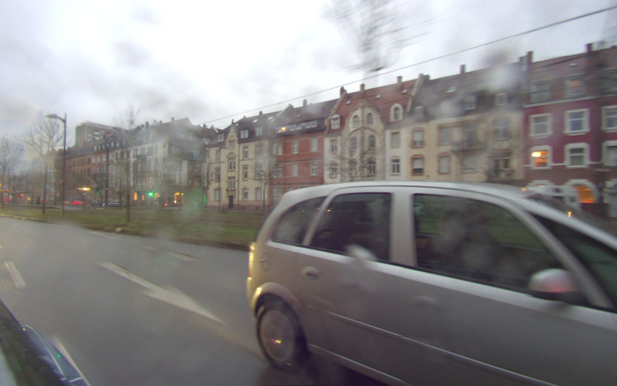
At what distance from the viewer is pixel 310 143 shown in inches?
1906

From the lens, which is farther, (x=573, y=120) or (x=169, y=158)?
(x=169, y=158)

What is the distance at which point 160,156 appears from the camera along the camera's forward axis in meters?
74.0

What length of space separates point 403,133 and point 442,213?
40310 millimetres

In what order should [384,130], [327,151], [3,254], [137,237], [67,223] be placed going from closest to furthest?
[3,254] < [137,237] < [67,223] < [384,130] < [327,151]

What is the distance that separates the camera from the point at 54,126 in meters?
24.5

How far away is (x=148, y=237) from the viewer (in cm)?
1115

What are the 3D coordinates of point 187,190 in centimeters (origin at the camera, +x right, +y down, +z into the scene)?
(-2787, -38, 7713)

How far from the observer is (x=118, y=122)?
1614 cm

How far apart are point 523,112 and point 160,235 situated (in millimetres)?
35871

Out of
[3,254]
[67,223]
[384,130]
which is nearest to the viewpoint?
[3,254]

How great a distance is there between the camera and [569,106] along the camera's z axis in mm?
30433

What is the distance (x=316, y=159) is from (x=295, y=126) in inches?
258

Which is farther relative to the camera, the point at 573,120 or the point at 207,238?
the point at 573,120

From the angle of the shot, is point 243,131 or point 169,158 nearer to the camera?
point 243,131

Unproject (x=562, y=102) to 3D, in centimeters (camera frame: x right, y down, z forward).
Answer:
(2482, -833, 3070)

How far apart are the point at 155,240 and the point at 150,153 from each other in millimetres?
74345

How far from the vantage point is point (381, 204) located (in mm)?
2294

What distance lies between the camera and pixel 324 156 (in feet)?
154

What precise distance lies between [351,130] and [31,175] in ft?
205

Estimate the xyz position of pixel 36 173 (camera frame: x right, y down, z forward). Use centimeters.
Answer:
(-5264, -347, 6305)

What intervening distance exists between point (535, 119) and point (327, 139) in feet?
80.5

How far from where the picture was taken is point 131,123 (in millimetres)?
15863
